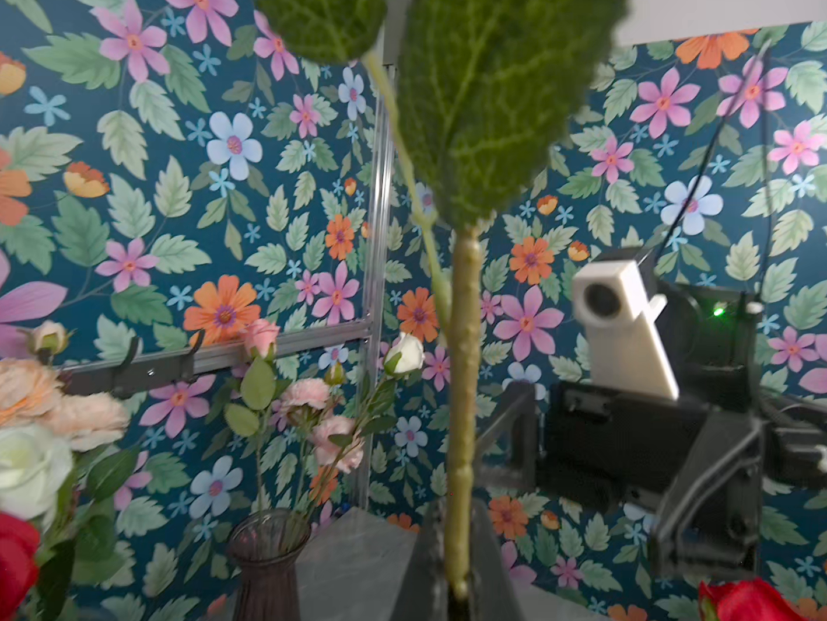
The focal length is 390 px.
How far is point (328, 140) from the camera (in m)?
0.749
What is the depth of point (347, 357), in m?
0.890
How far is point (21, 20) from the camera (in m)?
0.374
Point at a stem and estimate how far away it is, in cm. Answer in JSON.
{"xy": [461, 332], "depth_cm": 6.7}
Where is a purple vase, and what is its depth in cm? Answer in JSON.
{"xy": [270, 537], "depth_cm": 49.2}
